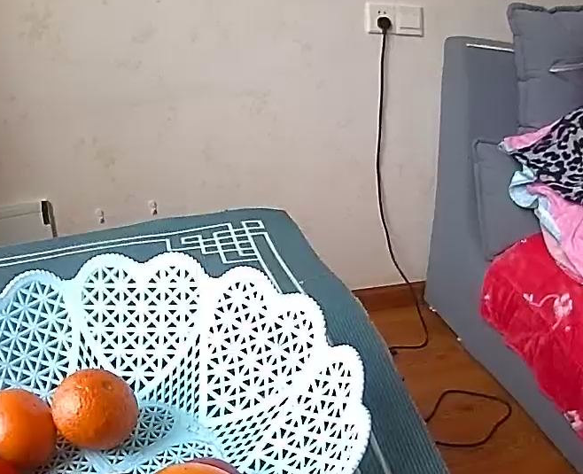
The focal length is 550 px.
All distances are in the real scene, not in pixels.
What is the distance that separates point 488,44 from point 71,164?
3.971 ft

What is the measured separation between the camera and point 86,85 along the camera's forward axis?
4.162ft

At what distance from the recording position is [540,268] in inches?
50.97

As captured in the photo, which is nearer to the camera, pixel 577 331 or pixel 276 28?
pixel 577 331

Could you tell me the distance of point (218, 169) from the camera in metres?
1.463

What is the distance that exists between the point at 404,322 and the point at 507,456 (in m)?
0.604

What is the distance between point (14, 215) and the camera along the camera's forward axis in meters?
1.303

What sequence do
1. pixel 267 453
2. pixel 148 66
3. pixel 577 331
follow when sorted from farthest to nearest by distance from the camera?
pixel 148 66 → pixel 577 331 → pixel 267 453

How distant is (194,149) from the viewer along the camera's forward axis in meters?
1.423

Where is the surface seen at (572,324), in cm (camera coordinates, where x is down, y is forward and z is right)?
(16.7, 114.9, 66.5)

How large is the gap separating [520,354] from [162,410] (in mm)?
1263

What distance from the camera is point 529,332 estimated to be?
126.7 cm

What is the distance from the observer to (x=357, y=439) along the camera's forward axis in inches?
6.97

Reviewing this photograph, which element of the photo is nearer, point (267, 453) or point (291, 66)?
point (267, 453)

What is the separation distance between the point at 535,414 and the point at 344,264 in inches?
28.81

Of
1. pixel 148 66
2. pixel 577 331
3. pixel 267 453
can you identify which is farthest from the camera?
pixel 148 66

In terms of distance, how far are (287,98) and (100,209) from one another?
1.906 feet

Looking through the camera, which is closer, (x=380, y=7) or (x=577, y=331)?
(x=577, y=331)

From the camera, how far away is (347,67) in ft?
4.839

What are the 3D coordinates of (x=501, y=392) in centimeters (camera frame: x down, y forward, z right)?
(40.2, 141.0, 60.2)

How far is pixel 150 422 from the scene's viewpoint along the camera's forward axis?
250 millimetres

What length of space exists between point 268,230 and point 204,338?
20.8cm

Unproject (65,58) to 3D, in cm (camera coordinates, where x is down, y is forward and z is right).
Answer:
(-46.8, 122.8, -53.3)
